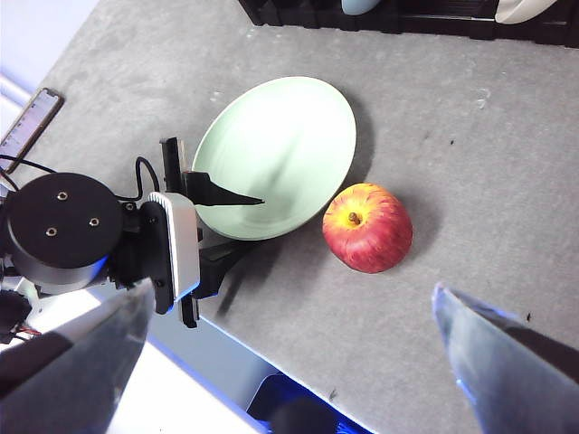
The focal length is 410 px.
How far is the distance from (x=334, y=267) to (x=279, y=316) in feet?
0.232

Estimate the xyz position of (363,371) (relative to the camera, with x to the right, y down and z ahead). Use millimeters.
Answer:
(55, 128, 337)

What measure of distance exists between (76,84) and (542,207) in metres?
0.743

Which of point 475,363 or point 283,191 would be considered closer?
point 475,363

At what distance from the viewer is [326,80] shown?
0.483 metres

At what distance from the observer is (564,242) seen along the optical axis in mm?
312

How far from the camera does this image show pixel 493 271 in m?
0.326

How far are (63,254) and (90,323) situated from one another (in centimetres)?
17.3

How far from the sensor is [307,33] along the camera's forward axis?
0.527 metres

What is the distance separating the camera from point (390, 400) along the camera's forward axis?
0.320 metres

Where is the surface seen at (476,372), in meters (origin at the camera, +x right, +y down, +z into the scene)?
(0.048, 0.042, 0.109)

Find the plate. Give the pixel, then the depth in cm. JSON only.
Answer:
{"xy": [282, 154], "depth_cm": 46.6}

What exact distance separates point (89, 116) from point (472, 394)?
0.709 meters

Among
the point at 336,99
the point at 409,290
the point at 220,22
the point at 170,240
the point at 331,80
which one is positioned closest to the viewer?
the point at 170,240

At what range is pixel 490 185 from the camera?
0.353m

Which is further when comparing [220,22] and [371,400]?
[220,22]

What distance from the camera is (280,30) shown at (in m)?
0.552

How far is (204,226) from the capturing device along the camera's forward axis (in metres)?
0.472
